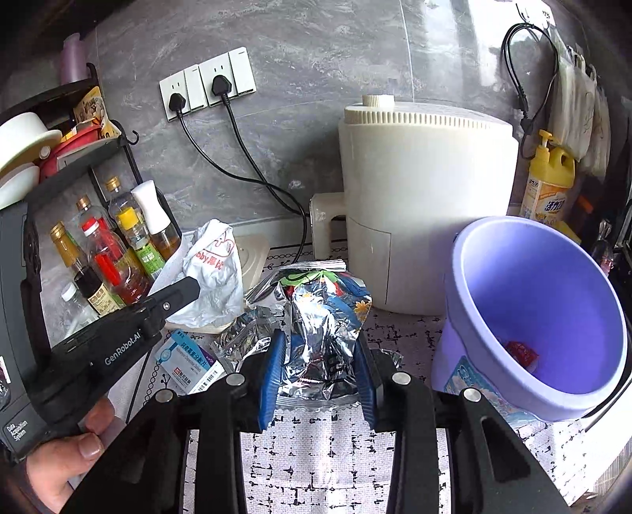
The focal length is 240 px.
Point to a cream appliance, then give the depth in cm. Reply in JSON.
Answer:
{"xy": [427, 197], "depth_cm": 19.6}

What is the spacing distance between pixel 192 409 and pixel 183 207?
0.50 meters

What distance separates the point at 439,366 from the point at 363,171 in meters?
0.20

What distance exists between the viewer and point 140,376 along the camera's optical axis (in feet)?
0.95

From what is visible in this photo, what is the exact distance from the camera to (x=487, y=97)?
27.5cm

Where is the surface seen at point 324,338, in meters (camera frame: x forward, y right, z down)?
(0.124, 0.005, 0.035)

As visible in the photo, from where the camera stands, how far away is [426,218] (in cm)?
20.9

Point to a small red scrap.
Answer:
(521, 351)

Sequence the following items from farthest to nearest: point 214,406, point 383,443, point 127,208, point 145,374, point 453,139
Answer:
point 127,208, point 145,374, point 383,443, point 453,139, point 214,406

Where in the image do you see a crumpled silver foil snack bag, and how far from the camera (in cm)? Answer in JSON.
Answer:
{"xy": [320, 315], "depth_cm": 12.8}

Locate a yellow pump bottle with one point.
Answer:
[551, 178]

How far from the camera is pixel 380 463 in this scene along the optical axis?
0.18 m

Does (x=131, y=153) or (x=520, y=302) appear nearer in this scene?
(x=520, y=302)

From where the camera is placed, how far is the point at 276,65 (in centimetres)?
28.1

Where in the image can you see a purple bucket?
(525, 284)

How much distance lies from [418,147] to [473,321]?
5.57 inches

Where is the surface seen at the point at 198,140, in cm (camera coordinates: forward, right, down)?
(36.4, -21.8, -24.1)

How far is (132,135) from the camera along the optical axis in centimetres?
32.7

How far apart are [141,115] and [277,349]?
515mm

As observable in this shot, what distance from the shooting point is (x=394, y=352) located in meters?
0.28

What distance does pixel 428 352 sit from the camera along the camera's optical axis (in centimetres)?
27.3

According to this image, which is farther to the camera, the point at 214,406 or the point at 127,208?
the point at 127,208
